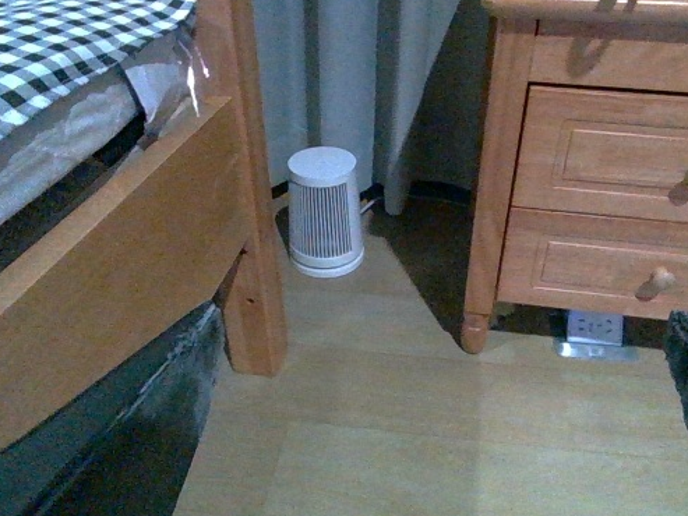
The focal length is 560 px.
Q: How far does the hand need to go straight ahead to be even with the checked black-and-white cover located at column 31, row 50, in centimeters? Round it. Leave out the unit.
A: 25
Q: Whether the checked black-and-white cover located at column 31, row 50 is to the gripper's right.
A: no
